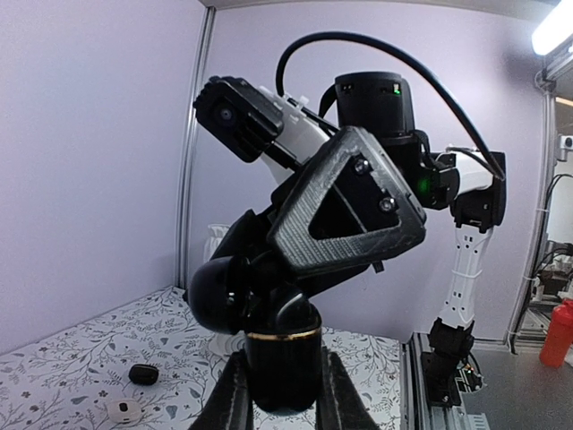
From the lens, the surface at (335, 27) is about 0.751 metres away.
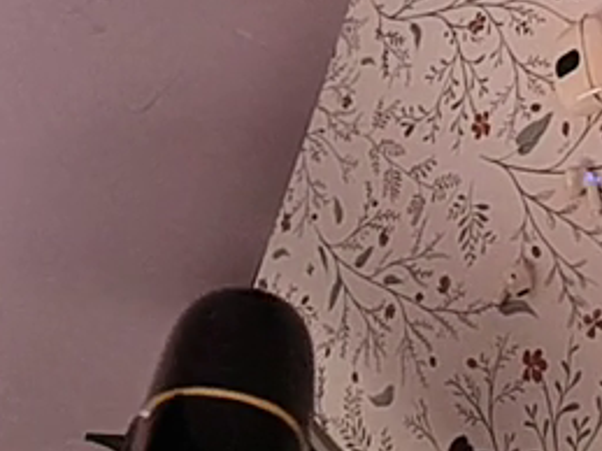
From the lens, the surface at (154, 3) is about 0.692 metres away.
